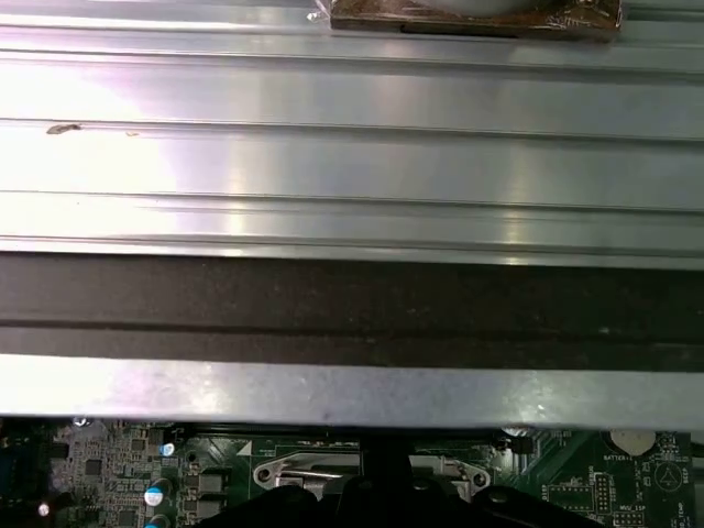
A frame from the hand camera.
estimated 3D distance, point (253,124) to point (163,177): 5.7 cm.
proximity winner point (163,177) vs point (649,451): Point (649,451).
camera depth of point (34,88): 23.9 cm.
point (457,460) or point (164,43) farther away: Point (164,43).
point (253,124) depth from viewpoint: 23.8 cm.
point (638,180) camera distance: 23.7 cm.
